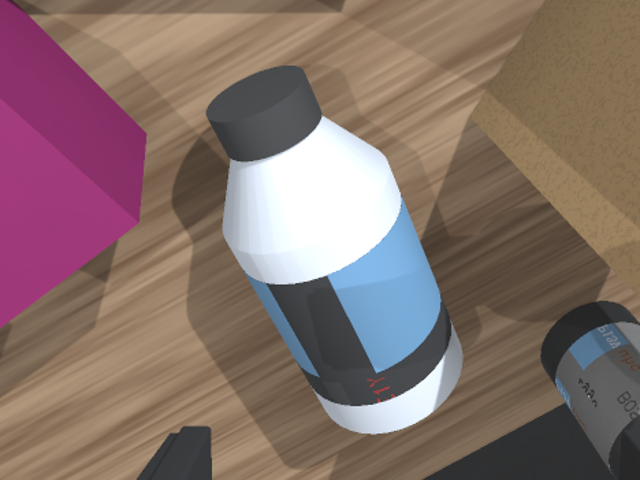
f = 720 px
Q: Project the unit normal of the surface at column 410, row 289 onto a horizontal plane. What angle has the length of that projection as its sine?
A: 42 degrees
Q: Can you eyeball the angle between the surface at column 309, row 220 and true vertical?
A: 58 degrees
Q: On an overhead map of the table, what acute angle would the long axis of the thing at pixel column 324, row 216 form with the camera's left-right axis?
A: 68 degrees
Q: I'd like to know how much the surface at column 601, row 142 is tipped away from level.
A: 90 degrees
